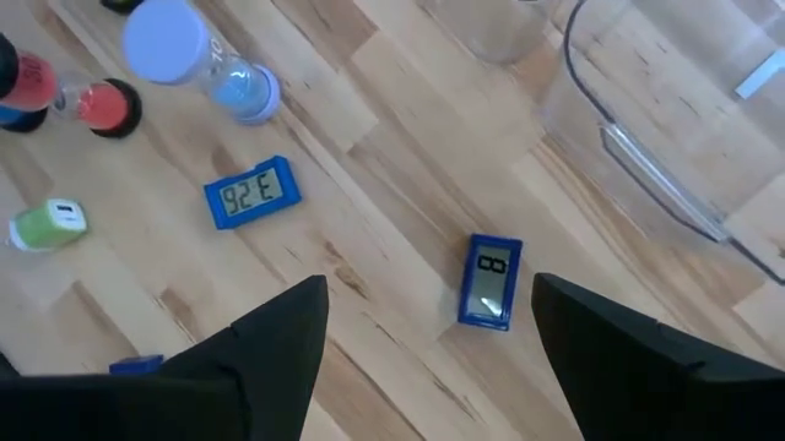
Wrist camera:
- If this image were rotated 180 degrees, on which side of the green-and-white plug adapter would the lavender-capped hourglass be, right or left?
1) left
2) right
- 1) left
- An arm moving in from the image's left side grabs the first object it reaches horizontally. Which is it, the green-and-white plug adapter or the lavender-capped hourglass?
1) the lavender-capped hourglass
2) the green-and-white plug adapter
- 2) the green-and-white plug adapter
